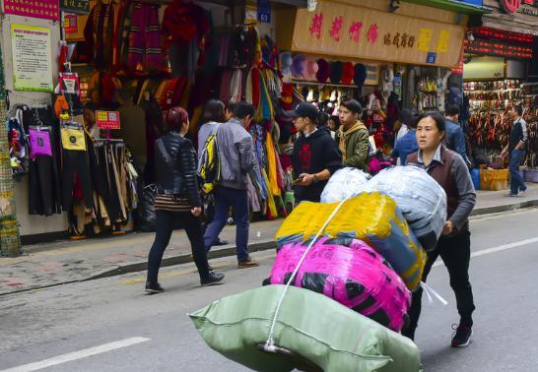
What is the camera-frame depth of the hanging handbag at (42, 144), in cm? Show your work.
Opposite edges: (34, 126), (34, 157)
Physical size across the line of sight ≈ 38.5 cm
Size in the image = 157 - 126 = 31 px
Focal length ≈ 790 px
Depth = focal length · physical size / size in the image = 790 · 38.5 / 31 = 981.1 cm
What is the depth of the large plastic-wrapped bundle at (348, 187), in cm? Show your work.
Opposite edges: (320, 201), (371, 176)
Physical size across the line of sight ≈ 32.2 cm
Size in the image = √((371 - 320)² + (201 - 176)²) = 57 px
Depth = focal length · physical size / size in the image = 790 · 32.2 / 57 = 446.3 cm
